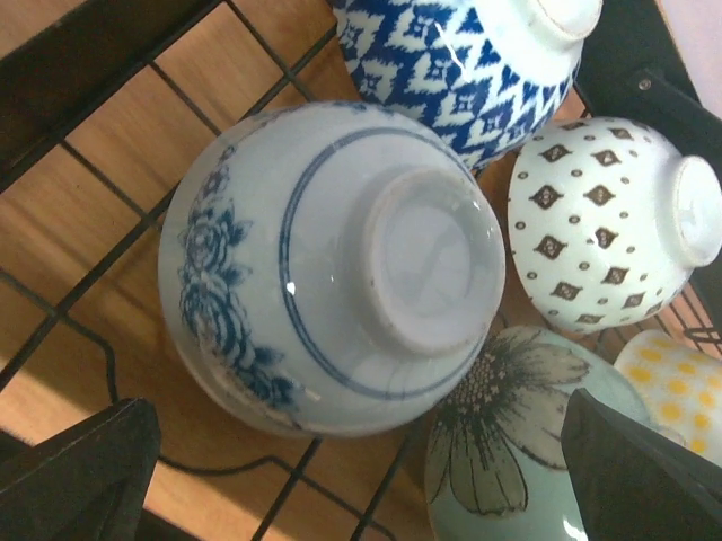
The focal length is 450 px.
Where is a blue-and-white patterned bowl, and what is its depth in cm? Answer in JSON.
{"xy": [482, 70], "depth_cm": 14.9}
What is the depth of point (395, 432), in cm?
20.2
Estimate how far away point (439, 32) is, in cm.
14.4
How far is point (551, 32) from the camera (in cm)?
14.5
